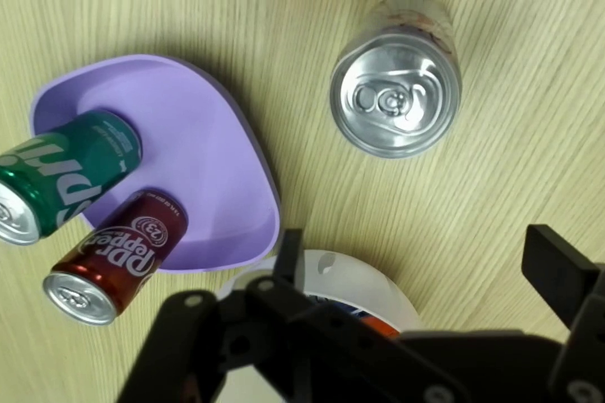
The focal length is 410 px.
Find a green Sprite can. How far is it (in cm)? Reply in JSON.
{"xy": [69, 168], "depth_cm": 26.8}
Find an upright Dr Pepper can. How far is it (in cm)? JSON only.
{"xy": [123, 252], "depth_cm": 29.8}
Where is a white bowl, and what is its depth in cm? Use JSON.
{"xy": [361, 273], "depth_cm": 29.6}
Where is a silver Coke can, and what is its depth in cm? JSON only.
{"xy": [394, 100], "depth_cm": 17.0}
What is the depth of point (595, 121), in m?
0.259
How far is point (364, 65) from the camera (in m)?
0.164
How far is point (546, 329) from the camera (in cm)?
36.5
